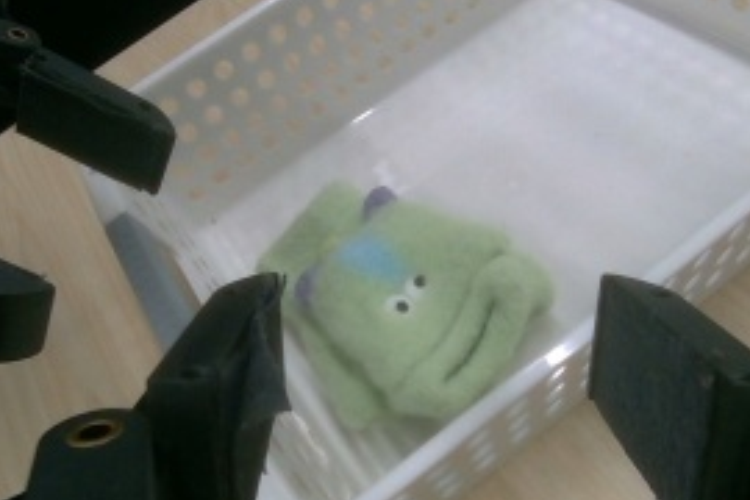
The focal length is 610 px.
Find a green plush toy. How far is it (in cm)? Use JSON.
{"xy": [415, 301], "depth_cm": 21.6}
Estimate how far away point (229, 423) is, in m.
0.07
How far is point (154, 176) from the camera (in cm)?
16.8
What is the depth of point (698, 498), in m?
0.07
